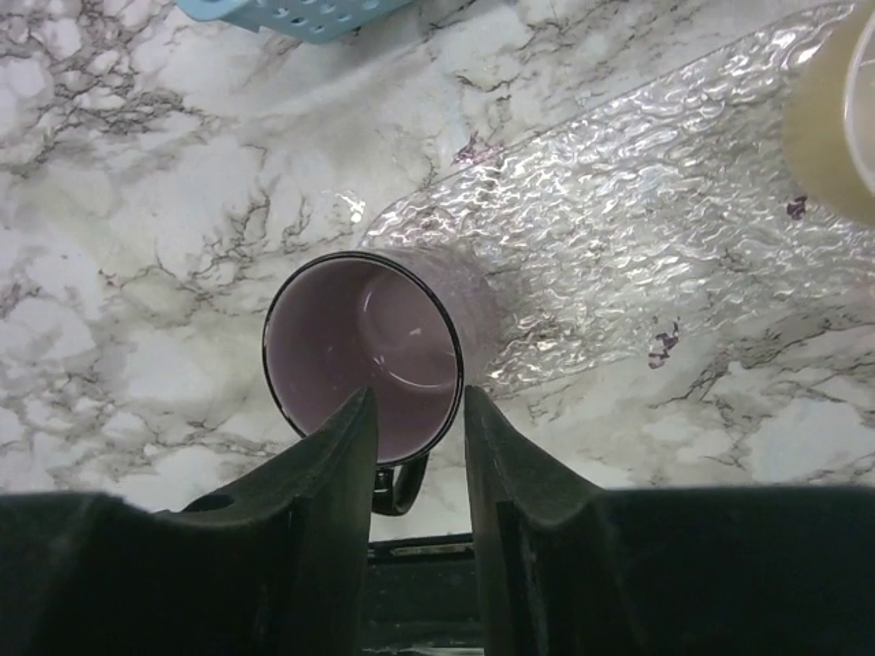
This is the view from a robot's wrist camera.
In the pointing direction, the distance still to close between the jaws and the basket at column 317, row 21 is 7.4 inches.
Measured left/right from the fingertips, the basket sits 2.0 inches to the left.
To be level with the mauve cup, the gripper must still advance 4.1 inches.
From the hand's current position, the mauve cup is to the left.
